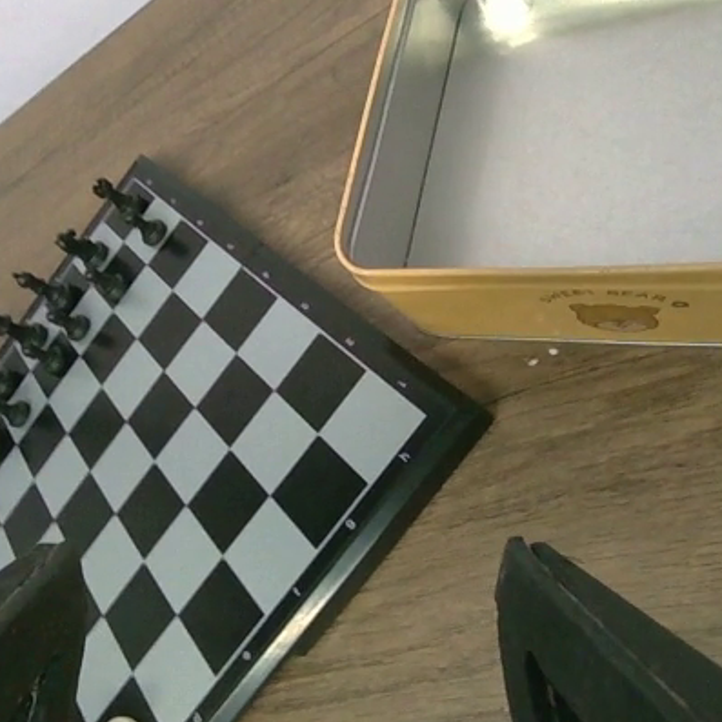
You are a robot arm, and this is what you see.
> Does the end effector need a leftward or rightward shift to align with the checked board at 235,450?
left
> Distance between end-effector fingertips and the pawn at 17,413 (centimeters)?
34.2
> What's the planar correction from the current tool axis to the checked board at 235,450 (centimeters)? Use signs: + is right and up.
[-2.2, -10.3]
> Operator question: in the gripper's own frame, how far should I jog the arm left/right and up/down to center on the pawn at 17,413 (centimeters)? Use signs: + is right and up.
[-15.4, -14.1]
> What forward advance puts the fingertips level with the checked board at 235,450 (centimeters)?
18.1
